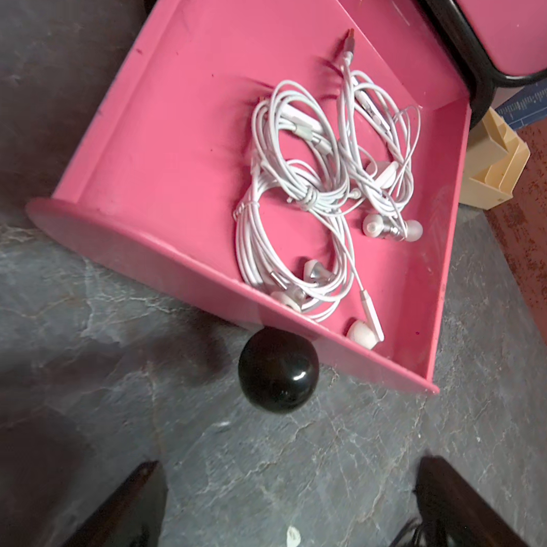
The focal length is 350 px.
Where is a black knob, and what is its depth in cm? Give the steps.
Pixel: (280, 361)
Endpoints: (239, 359), (317, 382)
Apparent size = sqrt((317 - 239)**2 + (382 - 359)**2) = 81 px
True size ~ 2.9 cm
Distance from the camera = focal length * true size / apparent size = 350 * 2.9 / 81 = 12.5 cm
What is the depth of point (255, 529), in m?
0.140
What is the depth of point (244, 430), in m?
0.153
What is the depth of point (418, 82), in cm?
22.6
